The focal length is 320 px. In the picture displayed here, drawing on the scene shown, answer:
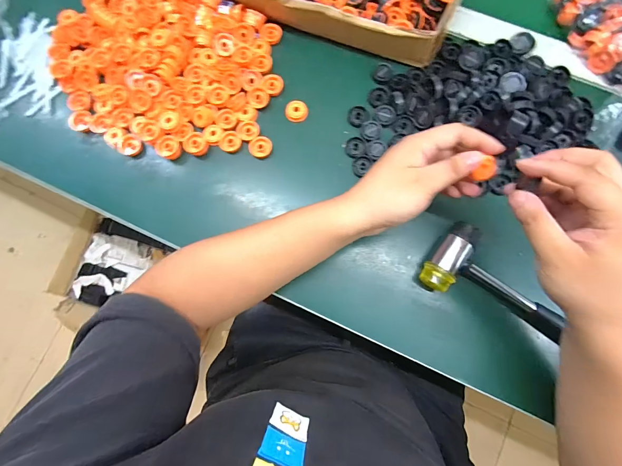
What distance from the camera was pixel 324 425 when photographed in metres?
0.318

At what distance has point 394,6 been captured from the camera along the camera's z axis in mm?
397

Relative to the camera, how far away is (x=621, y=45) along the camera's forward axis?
0.372 m

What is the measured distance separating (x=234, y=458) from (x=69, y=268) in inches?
41.11

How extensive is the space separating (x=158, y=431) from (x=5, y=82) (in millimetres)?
510

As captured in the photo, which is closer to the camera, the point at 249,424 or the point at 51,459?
the point at 51,459

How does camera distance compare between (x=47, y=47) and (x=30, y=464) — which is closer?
(x=30, y=464)

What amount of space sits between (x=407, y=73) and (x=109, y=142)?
386mm

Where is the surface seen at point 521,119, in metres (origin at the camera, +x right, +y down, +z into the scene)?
(0.235, -0.127, 0.361)

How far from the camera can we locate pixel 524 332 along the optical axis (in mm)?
364

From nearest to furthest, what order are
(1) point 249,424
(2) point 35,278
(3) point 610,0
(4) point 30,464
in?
(4) point 30,464, (1) point 249,424, (3) point 610,0, (2) point 35,278

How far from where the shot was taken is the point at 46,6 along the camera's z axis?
47.4 centimetres

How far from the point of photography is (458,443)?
46.7cm

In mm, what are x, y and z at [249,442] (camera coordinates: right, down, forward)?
(-48, 161, 247)

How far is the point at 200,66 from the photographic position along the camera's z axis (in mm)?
417

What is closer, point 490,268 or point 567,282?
point 567,282

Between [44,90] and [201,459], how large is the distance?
0.482 metres

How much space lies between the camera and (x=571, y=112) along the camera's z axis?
1.225 ft

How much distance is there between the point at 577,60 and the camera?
0.397 metres

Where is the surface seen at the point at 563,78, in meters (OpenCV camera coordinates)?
(0.311, -0.190, 0.397)

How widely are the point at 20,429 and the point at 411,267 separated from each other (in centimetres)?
35.1

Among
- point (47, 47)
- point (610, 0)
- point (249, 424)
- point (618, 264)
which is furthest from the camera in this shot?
point (47, 47)

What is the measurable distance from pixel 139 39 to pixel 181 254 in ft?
0.962
